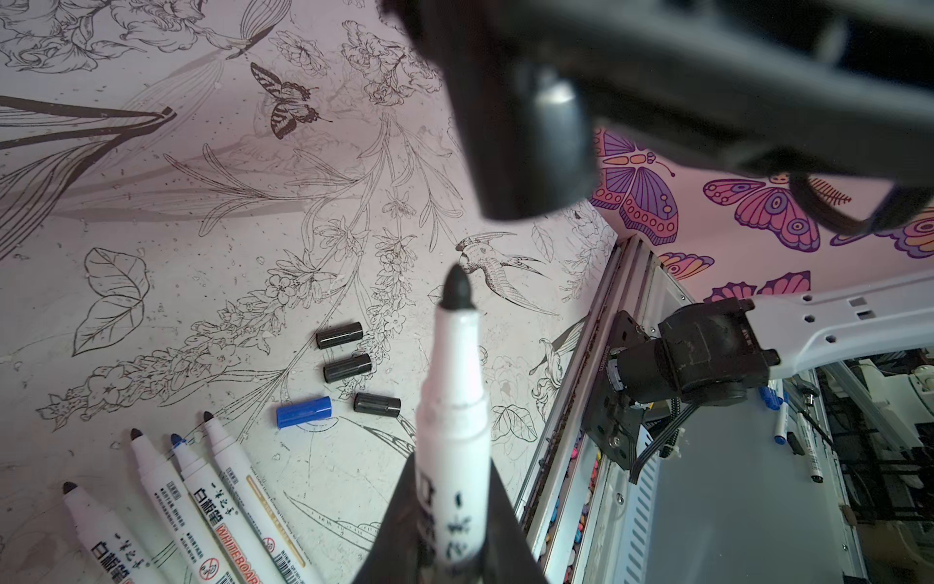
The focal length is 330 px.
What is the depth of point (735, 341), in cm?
29.9
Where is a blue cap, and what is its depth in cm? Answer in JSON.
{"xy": [313, 410], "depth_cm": 22.6}
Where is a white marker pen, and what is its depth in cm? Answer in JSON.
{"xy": [238, 473], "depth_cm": 19.3}
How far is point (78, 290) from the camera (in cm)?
19.8
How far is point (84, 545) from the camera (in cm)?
16.4
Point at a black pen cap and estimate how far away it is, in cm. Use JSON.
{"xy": [368, 404], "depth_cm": 24.8}
